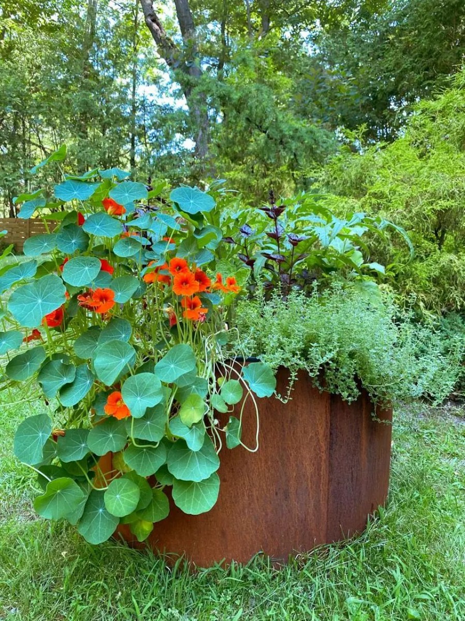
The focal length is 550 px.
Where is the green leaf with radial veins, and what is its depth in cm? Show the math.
Position in the image: (37, 300)
Opposite edges: (13, 316), (62, 282)
Size in pixels = sqrt((62 - 13)**2 + (316 - 282)**2) = 60 px
Real size ~ 14.6 cm
Depth = focal length * real size / size in pixels = 550 * 14.6 / 60 = 133.8 cm
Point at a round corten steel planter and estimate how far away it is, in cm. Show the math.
Position in the image: (288, 480)
Opposite edges: (166, 553), (390, 415)
Size in pixels = sqrt((390 - 166)**2 + (553 - 415)**2) = 263 px
Real size ~ 71.0 cm
Depth = focal length * real size / size in pixels = 550 * 71.0 / 263 = 148.5 cm
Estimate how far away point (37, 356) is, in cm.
142.3
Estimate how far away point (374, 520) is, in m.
1.68
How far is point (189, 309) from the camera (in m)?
1.40
